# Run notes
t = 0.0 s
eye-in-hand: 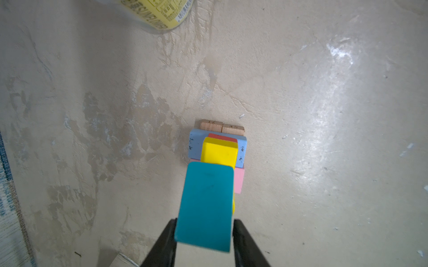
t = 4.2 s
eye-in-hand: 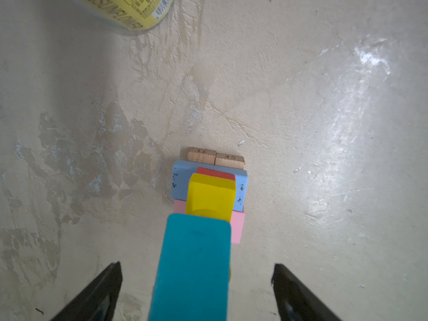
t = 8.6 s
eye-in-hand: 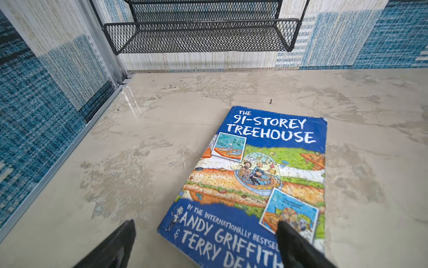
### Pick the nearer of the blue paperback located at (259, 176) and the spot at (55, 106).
blue paperback located at (259, 176)

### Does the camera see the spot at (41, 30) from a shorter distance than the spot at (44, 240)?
no

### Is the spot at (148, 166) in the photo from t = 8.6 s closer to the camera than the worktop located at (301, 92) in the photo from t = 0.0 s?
no

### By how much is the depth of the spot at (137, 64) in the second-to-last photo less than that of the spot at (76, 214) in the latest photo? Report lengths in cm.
2.4

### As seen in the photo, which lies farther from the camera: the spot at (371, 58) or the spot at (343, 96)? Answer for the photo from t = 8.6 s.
spot at (371, 58)

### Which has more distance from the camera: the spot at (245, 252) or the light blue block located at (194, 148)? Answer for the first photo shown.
light blue block located at (194, 148)

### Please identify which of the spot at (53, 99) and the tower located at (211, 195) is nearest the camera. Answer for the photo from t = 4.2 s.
tower located at (211, 195)

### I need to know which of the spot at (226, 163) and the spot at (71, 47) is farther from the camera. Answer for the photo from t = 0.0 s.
spot at (71, 47)

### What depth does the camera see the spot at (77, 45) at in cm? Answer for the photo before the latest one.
15.1

